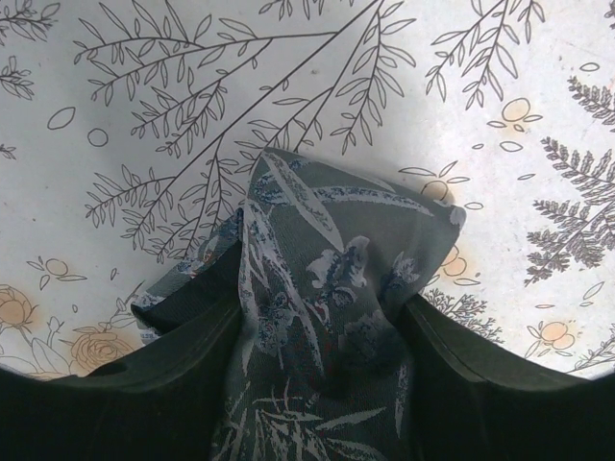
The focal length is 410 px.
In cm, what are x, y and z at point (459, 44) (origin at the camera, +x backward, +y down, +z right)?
(-11.2, -5.2, 4.2)

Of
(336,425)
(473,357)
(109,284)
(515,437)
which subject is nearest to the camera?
(515,437)

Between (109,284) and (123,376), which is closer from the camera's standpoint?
(123,376)

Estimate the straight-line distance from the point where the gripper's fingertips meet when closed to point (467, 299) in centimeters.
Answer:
5.3

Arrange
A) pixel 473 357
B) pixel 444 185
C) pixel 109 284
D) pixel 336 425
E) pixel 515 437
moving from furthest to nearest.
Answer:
1. pixel 109 284
2. pixel 444 185
3. pixel 336 425
4. pixel 473 357
5. pixel 515 437

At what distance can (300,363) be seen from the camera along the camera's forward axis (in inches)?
4.17

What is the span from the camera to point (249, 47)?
11.7 cm

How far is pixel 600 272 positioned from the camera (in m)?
0.142

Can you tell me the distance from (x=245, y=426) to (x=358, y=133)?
0.290 ft

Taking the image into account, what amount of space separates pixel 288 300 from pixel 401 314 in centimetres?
4.0

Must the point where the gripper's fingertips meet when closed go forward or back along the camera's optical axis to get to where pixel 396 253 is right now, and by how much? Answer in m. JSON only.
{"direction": "back", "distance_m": 0.027}

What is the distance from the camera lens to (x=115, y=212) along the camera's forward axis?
14.4 centimetres

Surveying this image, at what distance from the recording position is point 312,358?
0.106 m

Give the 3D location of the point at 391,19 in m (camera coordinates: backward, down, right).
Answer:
(-0.111, -0.057, 0.023)

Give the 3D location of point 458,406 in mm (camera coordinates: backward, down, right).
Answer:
(-72, 32, 27)

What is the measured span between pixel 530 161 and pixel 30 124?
0.511ft

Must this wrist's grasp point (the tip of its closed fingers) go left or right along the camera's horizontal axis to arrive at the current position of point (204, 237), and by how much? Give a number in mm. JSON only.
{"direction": "left", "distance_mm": 43}

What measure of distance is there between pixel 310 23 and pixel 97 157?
78 millimetres

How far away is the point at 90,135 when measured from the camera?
0.132 m

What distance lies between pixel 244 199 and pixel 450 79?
0.240 ft

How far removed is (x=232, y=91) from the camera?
0.123m

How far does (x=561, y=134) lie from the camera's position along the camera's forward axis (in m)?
0.121

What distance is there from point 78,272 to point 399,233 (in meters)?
0.117

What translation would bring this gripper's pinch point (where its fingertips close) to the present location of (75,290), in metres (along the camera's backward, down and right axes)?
(-0.011, 0.002, -0.095)

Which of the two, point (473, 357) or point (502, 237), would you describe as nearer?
point (473, 357)

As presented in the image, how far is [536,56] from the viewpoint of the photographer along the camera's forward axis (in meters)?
0.112
